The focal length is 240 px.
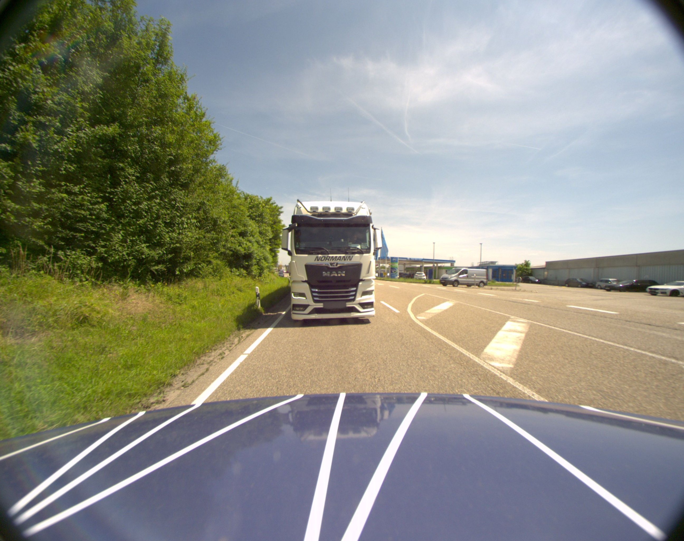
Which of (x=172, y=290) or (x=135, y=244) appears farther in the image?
(x=172, y=290)

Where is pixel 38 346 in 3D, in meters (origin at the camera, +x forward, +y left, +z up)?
(4.18, 5.30, -1.28)

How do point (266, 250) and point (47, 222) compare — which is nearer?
point (47, 222)

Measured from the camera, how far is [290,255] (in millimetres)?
6586

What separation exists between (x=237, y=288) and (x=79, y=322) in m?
10.5

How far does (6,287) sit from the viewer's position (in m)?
5.15

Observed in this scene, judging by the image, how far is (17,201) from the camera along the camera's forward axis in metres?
5.15

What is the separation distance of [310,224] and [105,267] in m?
6.35

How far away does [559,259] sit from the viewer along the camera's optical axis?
44.2 meters

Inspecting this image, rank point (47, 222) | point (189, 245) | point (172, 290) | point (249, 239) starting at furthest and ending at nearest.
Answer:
1. point (249, 239)
2. point (189, 245)
3. point (172, 290)
4. point (47, 222)

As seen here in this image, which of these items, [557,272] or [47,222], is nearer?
[47,222]

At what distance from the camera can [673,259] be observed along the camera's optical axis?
26231 millimetres

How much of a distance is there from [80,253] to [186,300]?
3.12 meters

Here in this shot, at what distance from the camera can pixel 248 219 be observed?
19941 mm

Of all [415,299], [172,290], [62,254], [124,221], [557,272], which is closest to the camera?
[62,254]

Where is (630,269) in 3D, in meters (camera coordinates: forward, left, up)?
(31.15, -37.23, 0.44)

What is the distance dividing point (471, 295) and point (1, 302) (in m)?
16.4

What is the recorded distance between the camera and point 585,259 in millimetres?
38366

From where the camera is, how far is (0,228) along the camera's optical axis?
4.87 m

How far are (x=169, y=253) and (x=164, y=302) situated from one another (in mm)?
1984

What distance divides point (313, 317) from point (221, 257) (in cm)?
1288

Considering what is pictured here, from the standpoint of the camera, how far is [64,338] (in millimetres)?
4669

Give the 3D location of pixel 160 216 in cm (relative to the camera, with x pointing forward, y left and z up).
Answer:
(840, 641, 199)
